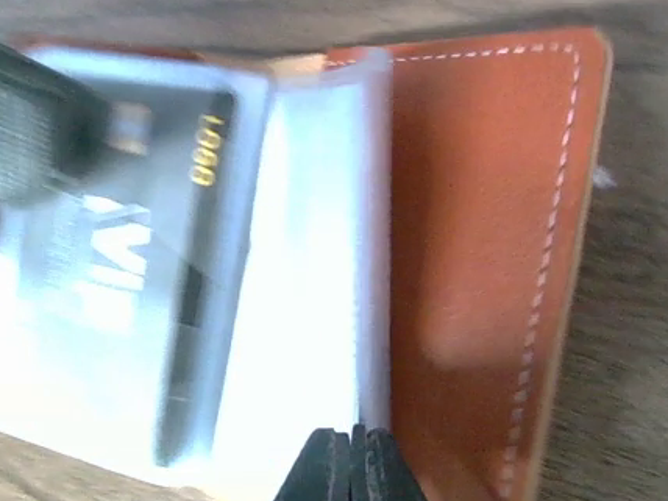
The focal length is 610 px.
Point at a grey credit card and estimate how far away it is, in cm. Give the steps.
Location: (130, 258)
Opposite edges: (89, 407), (151, 57)
Apparent size = √((151 - 89)² + (407 - 57)²) = 355 px
Real size ≈ 8.0 cm
Distance = focal length · real size / apparent size = 610 · 8.0 / 355 = 13.7 cm
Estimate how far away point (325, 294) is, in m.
0.11
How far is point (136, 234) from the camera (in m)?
0.14
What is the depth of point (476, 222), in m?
0.10
